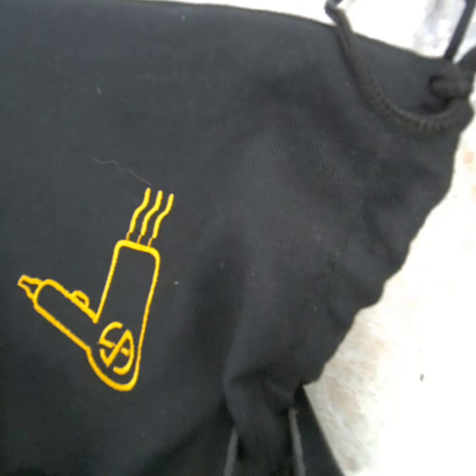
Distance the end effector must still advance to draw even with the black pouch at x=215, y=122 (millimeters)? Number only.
44
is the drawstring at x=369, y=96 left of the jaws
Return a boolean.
false
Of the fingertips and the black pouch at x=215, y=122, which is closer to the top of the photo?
the black pouch at x=215, y=122
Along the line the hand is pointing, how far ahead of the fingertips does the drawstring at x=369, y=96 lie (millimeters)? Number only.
33
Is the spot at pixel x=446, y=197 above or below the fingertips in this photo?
above
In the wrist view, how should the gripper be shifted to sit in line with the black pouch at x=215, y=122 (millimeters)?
left: 18, up: 73
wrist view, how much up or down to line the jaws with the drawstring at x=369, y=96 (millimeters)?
up: 82
